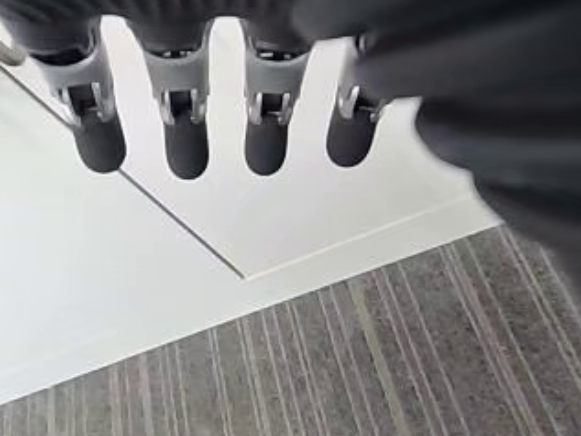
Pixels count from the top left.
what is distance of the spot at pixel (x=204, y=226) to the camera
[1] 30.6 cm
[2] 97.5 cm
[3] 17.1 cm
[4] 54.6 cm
4
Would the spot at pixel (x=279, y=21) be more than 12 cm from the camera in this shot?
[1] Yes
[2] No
2
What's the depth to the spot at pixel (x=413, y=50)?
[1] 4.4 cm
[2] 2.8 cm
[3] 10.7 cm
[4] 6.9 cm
4
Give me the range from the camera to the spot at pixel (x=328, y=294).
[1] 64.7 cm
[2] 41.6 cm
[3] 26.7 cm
1
